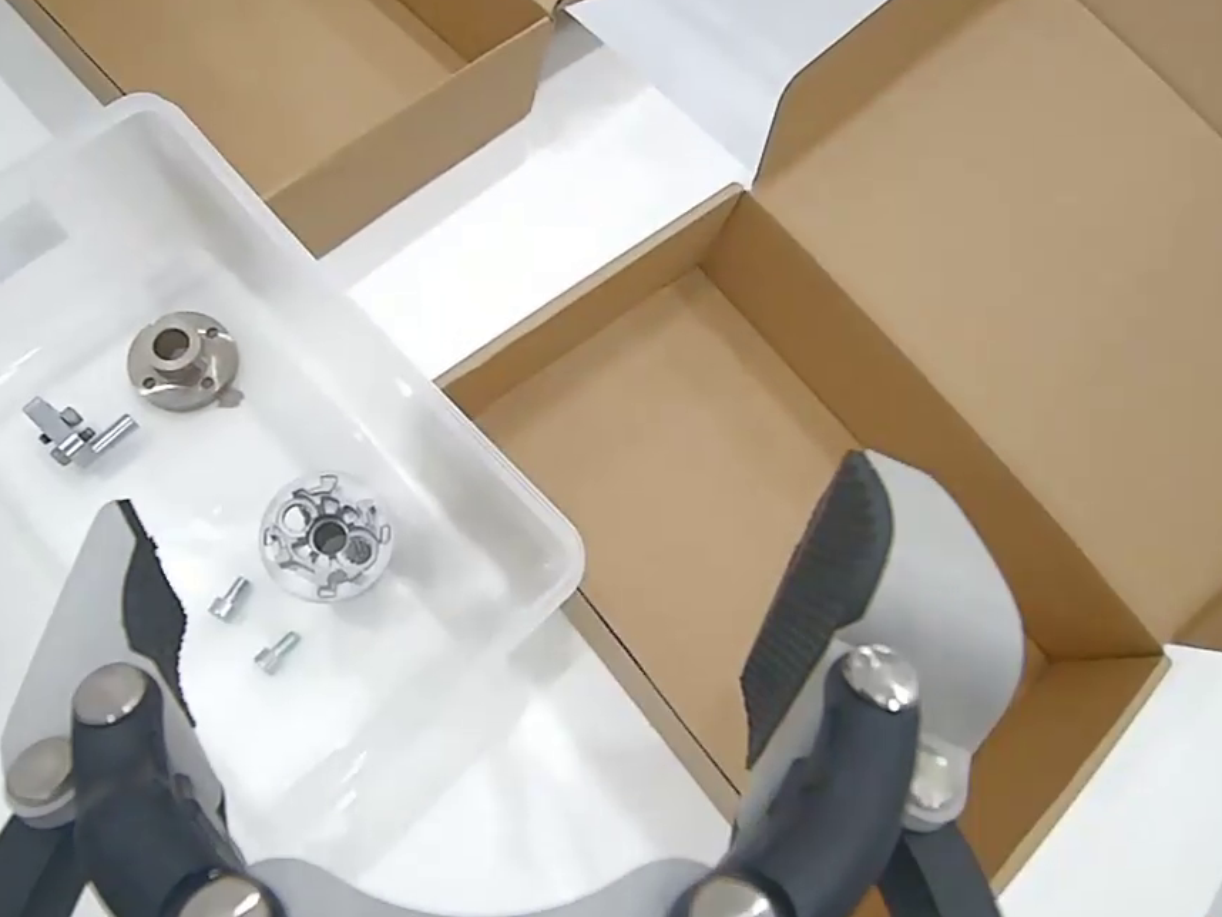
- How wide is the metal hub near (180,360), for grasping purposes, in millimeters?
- Close to 55mm.
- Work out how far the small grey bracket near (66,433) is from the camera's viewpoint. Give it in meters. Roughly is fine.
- Close to 0.33m.
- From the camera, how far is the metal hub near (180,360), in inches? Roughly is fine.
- The metal hub near (180,360) sits about 14in away.
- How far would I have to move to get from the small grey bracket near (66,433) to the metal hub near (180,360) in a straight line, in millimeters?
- Around 64mm.
